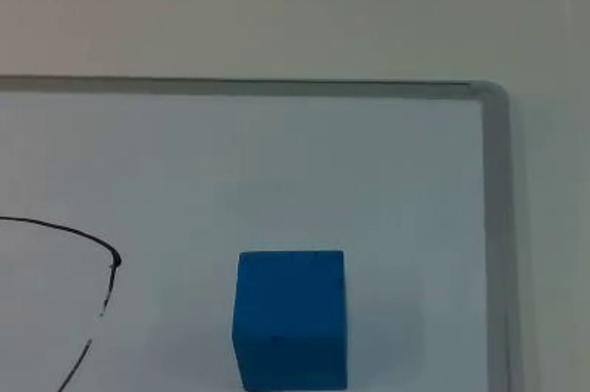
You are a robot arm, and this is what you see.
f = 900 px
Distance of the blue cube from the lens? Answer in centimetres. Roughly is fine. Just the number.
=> 39
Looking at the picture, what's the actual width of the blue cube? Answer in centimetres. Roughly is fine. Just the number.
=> 5
